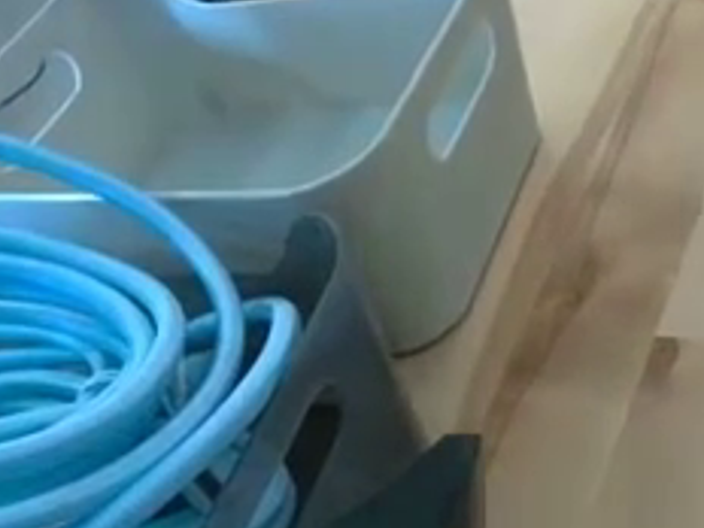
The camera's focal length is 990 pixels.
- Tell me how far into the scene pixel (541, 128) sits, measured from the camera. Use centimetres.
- roughly 37.4 cm
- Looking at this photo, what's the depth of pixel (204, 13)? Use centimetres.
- roughly 43.4 cm
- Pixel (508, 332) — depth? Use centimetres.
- roughly 31.1 cm
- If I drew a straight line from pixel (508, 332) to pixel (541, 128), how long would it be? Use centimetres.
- roughly 9.9 cm
